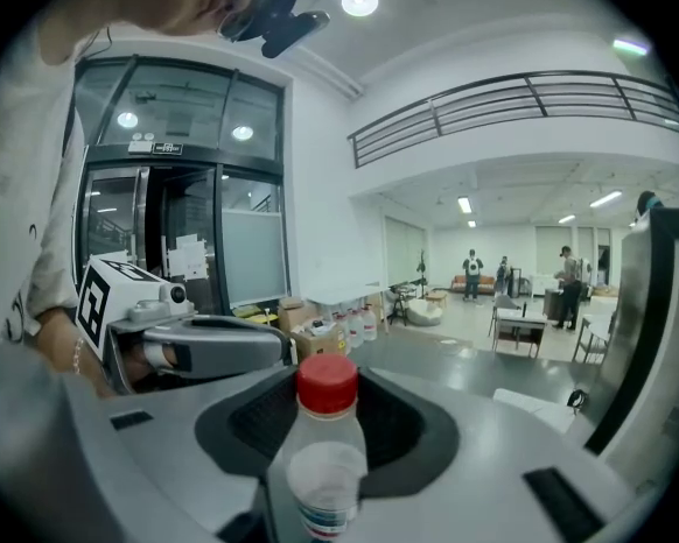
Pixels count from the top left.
Q1. the depth at the surface at (x=201, y=167)?
A1. 1.63 meters

Q2. Which sits further from the lens, the surface at (x=235, y=209) or the surface at (x=365, y=139)?
A2. the surface at (x=365, y=139)

Q3. Can you measure the surface at (x=433, y=371) to the surface at (x=365, y=139)?
A3. 3.84 meters

Q4. How far from the camera would you say the surface at (x=361, y=231) is?
A4. 3.44 meters

Q5. When you look at this photo, can you tell me which of the two, the surface at (x=308, y=187) or the surface at (x=433, y=371), is positioned farther away from the camera that took it?
A5. the surface at (x=308, y=187)

Q6. Any idea how far the surface at (x=235, y=209) is from the surface at (x=361, y=231)?
A6. 2.28 meters

Q7. Say the depth of the surface at (x=295, y=161).
A7. 2.32 meters

Q8. Q: distance between the surface at (x=201, y=167) and the surface at (x=308, y=187)?
A8. 1.49 meters

